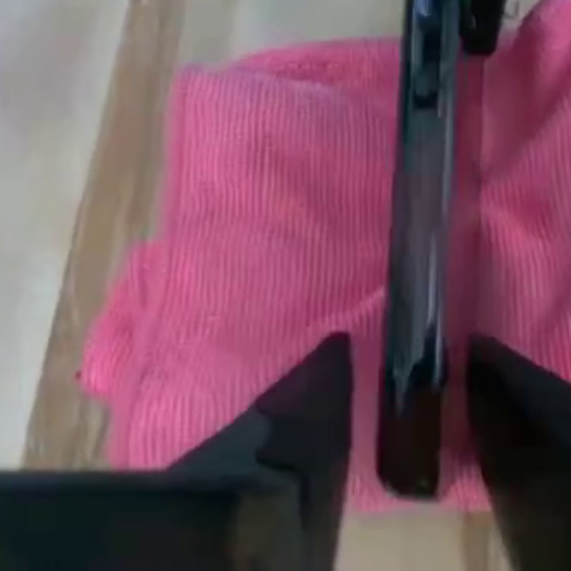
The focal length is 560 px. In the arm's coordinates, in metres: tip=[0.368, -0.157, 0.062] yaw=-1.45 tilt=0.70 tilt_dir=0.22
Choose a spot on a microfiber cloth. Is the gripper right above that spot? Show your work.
Microfiber cloth: pixel (257, 276)
Spot straight below the gripper: (413, 363)
Offset right in the picture ≈ -0.042 m
Offset up in the picture ≈ 0.029 m
Picture right, in the arm's axes = (cos(yaw), sin(yaw)) = (cos(-1.45), sin(-1.45)) = (0.121, -0.993)
Picture up, in the arm's axes = (-sin(yaw), cos(yaw)) = (0.993, 0.121)
Move = offset right × picture right + offset up × picture up = -0.042 × (0.121, -0.993) + 0.029 × (0.993, 0.121) = (0.024, 0.045) m
New position = tip + move = (0.368, -0.157) + (0.024, 0.045) = (0.392, -0.112) m
Distance to move = √(0.024² + 0.045²) = 0.051 m
Lined up (within 0.02 m)? 0.051 ≥ 0.02, so no
